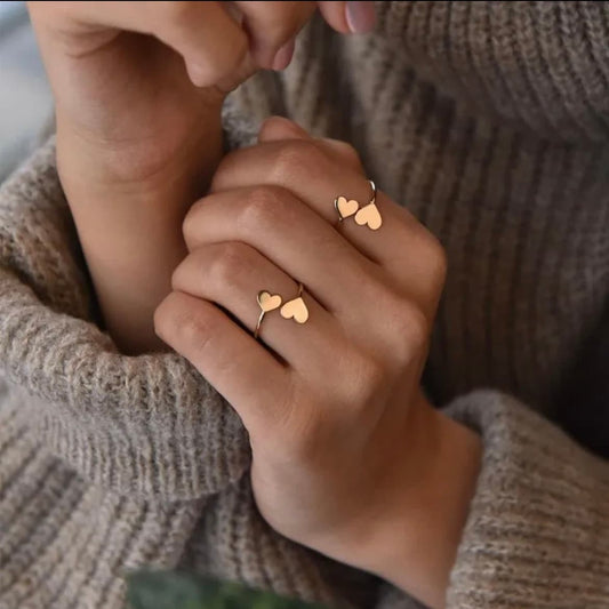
Let me know the depth of the gold ring at pixel (285, 309).
[A] 1046 millimeters [B] 652 millimeters [C] 406 millimeters [D] 253 millimeters
Answer: [C] 406 millimeters
What's the camera's distance to the spot at (214, 23)?
[A] 167 millimeters [B] 351 millimeters
Answer: [B] 351 millimeters
Say the depth of the spot at (182, 320).
[A] 263 millimeters [B] 404 millimeters
Answer: [B] 404 millimeters
Camera distance of the spot at (58, 264)?
[A] 245 millimeters [B] 441 millimeters [C] 793 millimeters
Answer: [B] 441 millimeters
For this image, determine the depth of the spot at (67, 222).
[A] 208 millimeters [B] 455 millimeters
Answer: [B] 455 millimeters
In three-dimensional space, how far apart are the spot at (58, 264) and the gold ring at pixel (285, 309)?
[A] 151 millimeters [B] 81 millimeters
Answer: [B] 81 millimeters
